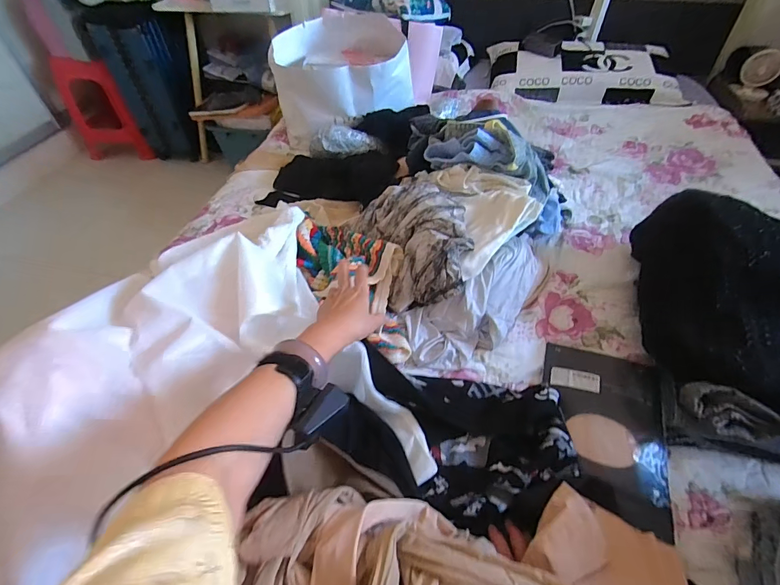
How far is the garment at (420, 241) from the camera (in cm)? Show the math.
Endpoints: (389, 187), (444, 298)
Physical size ≈ 23.3 cm
Size in the image = √((444 - 389)² + (298 - 187)²) = 124 px
Focal length ≈ 390 px
Distance = focal length · physical size / size in the image = 390 · 23.3 / 124 = 73.3 cm
